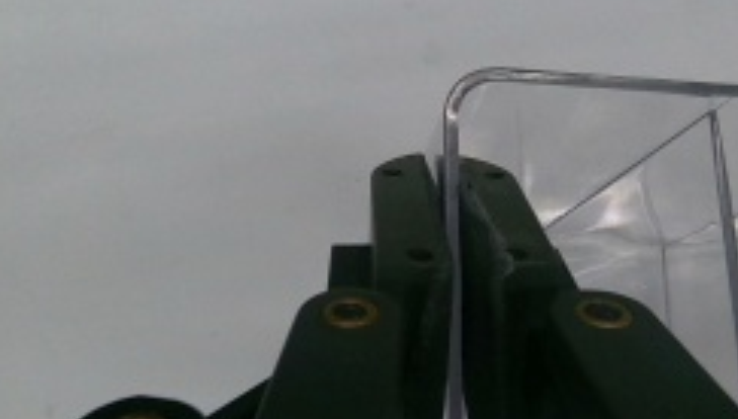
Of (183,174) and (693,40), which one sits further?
(693,40)

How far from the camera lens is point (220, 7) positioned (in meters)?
0.21

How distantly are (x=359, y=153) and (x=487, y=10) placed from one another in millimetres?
68

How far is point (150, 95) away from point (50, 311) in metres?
0.07

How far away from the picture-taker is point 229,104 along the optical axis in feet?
0.68

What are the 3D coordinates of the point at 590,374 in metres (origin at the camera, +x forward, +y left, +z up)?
(0.065, -0.022, -0.016)

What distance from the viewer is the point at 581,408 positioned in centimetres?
6.6

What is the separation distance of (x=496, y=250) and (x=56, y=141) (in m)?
0.16

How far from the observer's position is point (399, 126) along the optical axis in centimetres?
20.8

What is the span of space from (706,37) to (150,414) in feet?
0.75

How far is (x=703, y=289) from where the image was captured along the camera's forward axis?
0.646ft

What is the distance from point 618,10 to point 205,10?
0.14 metres

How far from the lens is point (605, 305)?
7.6 centimetres

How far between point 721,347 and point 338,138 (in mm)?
133

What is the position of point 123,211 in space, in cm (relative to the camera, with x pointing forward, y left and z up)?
(19.4, 7.1, 0.0)

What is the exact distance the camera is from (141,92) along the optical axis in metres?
0.20

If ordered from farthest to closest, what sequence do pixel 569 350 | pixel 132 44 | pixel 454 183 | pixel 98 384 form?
pixel 132 44 → pixel 98 384 → pixel 454 183 → pixel 569 350

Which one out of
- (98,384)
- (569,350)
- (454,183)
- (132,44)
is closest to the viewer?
(569,350)

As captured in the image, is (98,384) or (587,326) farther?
(98,384)

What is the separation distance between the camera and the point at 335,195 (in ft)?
0.66

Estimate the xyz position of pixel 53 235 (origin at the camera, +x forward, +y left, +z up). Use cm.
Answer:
(19.1, 9.0, -0.7)

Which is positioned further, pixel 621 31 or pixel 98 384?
pixel 621 31

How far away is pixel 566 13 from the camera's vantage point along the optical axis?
0.22 m
